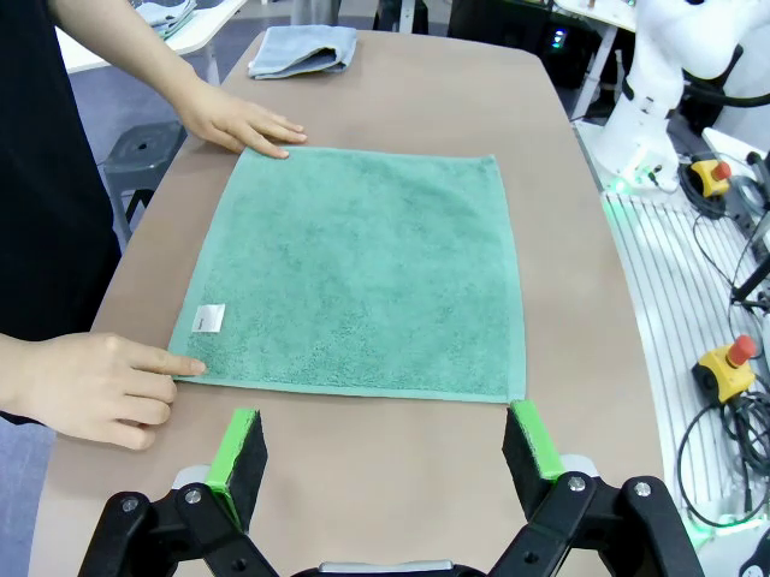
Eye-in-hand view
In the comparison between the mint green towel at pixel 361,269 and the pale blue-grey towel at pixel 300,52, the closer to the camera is the mint green towel.
